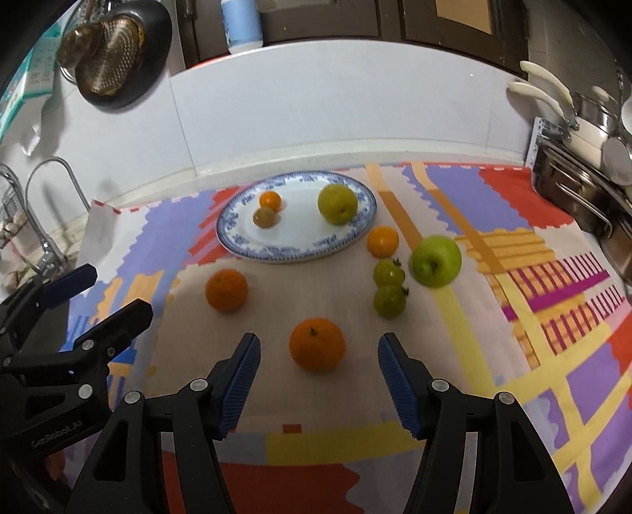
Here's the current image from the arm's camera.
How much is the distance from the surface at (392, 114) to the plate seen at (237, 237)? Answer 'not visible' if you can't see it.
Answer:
About 32.7 centimeters.
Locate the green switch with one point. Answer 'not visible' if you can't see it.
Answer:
not visible
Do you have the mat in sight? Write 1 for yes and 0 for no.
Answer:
1
